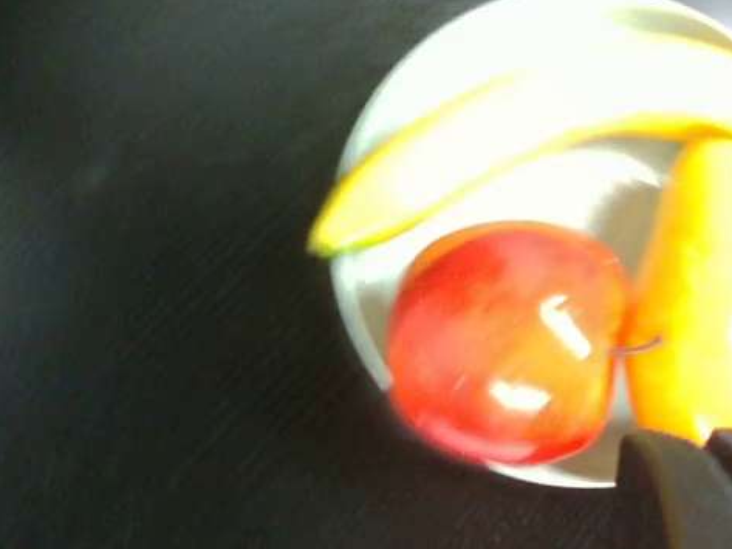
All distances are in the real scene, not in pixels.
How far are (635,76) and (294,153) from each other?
13.3 cm

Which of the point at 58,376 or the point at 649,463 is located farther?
the point at 58,376

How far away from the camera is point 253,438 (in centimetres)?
36.6

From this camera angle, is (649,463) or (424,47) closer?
(649,463)

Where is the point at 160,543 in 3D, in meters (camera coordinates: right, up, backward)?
(-0.080, -0.105, -0.361)

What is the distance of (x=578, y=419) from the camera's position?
0.284m

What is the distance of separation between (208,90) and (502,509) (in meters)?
0.205

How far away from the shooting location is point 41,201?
0.380 meters

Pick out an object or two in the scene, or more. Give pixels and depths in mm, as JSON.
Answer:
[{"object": "mango", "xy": [720, 308], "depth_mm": 303}, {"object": "banana", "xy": [511, 136], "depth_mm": 352}, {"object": "apple", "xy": [509, 342], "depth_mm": 276}]

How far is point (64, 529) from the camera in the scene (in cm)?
36.2

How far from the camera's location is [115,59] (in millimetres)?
387

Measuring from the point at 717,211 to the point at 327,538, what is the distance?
0.186m

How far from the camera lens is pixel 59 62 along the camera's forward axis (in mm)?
387

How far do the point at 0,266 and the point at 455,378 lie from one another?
0.203m

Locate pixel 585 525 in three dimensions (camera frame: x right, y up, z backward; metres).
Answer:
(0.084, -0.096, -0.360)

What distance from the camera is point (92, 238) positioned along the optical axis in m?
0.377

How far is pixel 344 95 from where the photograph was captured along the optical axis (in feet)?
1.254
